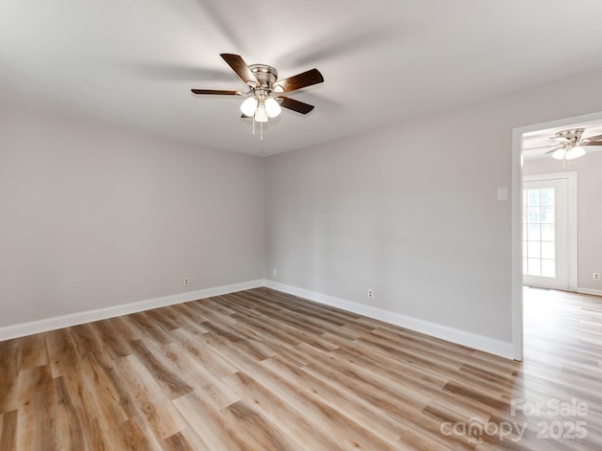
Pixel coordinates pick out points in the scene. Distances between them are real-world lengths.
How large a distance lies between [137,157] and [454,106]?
416 cm

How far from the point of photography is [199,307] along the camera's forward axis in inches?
162

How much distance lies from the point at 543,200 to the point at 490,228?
3.78m

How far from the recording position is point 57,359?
2.63m

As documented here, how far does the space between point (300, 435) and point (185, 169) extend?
13.0 ft

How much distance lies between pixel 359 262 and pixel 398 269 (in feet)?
1.90

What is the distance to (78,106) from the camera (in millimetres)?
3051

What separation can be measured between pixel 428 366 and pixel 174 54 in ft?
11.0

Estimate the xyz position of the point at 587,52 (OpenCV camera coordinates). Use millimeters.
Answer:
(2108, -1279, 1985)

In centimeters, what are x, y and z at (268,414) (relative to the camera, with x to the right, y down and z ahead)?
(-22, 131, 189)

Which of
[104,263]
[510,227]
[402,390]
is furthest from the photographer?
[104,263]

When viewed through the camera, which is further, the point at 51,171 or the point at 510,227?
the point at 51,171

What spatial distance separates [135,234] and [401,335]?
12.5 ft

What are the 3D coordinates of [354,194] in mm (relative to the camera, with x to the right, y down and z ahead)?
(774, -447, 3943)

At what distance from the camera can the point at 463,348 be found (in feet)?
9.29

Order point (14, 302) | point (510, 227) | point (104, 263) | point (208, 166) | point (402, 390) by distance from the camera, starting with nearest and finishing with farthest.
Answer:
point (402, 390)
point (510, 227)
point (14, 302)
point (104, 263)
point (208, 166)

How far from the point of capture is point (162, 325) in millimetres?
3465

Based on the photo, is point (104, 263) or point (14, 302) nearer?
point (14, 302)

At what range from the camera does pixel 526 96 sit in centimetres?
254

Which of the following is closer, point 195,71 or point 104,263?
point 195,71

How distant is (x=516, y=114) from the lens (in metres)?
2.60

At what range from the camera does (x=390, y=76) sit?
234 centimetres

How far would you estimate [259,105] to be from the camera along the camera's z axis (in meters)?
2.27
